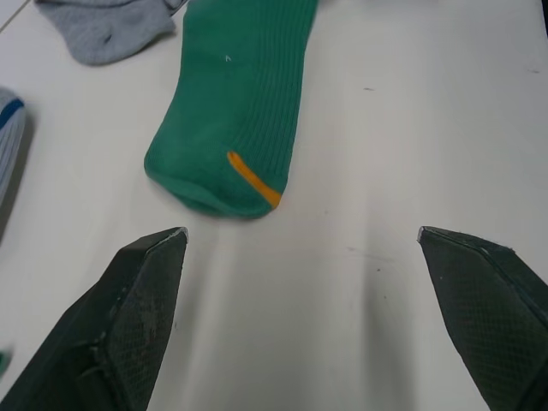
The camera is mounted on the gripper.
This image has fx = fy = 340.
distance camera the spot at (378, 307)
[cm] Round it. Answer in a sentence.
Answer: The spot at (378, 307) appears at a camera distance of 14 centimetres.
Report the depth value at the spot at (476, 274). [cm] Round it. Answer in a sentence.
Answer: The spot at (476, 274) lies at roughly 7 centimetres from the camera.
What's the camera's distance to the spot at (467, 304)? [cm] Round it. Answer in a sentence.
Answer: Seen from the camera, the spot at (467, 304) lies at a depth of 8 centimetres.
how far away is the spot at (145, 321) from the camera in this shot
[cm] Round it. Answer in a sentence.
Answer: The distance between the lens and the spot at (145, 321) is 7 centimetres.
